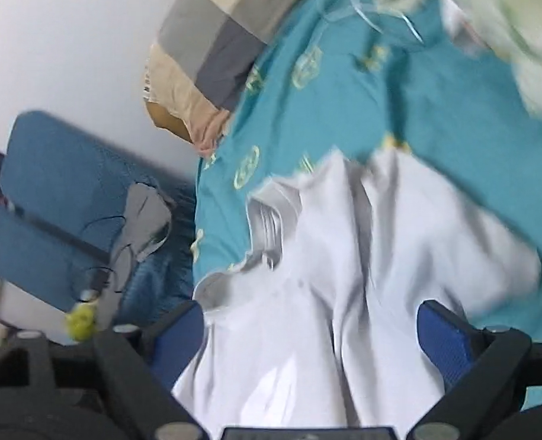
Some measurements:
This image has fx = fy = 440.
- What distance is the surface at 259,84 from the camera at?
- 80.5 cm
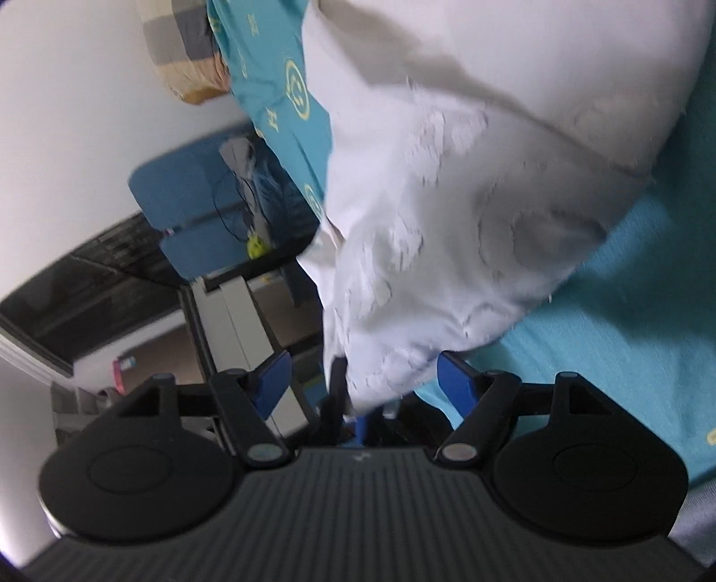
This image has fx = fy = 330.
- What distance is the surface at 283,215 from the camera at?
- 117.8 cm
